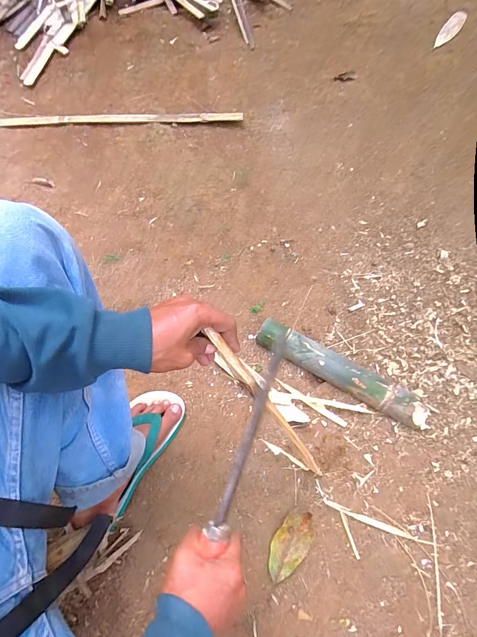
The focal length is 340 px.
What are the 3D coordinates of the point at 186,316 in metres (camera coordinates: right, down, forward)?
(-0.051, -0.002, 0.321)

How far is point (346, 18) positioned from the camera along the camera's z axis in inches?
52.68

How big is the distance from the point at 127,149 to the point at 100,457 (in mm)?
902

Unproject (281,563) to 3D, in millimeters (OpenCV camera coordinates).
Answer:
(66, 372, 498)

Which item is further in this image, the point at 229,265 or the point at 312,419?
the point at 229,265

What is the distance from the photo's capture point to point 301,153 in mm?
1017

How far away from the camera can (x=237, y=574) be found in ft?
1.108

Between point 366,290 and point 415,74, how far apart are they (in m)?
0.957

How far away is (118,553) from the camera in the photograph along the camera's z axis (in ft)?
1.633

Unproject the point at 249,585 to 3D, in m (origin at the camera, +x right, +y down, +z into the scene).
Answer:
(0.016, 0.401, 0.491)

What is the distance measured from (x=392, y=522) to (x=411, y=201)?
76.8 cm

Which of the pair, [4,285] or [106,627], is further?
[106,627]

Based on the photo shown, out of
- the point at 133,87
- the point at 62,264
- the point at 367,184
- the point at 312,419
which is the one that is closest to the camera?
the point at 62,264

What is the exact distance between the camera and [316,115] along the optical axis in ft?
3.566

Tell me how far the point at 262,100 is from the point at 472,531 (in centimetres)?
123.6

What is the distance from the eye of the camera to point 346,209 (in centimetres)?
90.4

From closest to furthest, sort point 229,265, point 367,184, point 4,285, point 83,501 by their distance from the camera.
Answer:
1. point 4,285
2. point 83,501
3. point 229,265
4. point 367,184

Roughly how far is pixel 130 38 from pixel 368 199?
1170mm

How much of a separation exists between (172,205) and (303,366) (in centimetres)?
54.2

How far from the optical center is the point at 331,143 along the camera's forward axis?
3.395ft

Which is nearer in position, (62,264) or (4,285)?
(4,285)

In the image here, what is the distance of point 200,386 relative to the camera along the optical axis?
660 mm

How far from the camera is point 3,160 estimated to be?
100.7 centimetres
